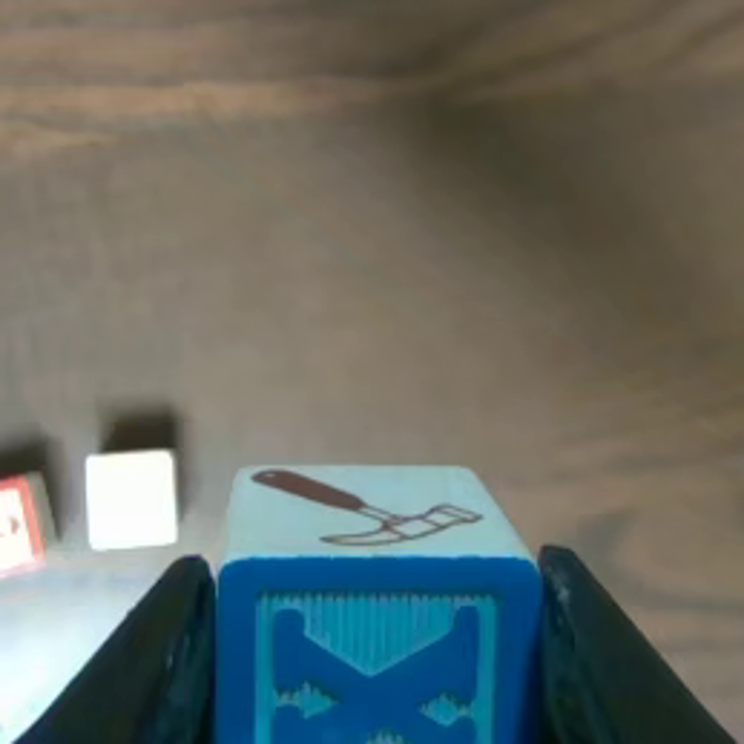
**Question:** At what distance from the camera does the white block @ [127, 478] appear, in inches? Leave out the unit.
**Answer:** 13.1

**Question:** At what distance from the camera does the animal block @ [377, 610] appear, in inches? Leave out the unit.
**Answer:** 3.2

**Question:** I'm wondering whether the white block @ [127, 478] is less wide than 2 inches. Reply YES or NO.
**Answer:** YES

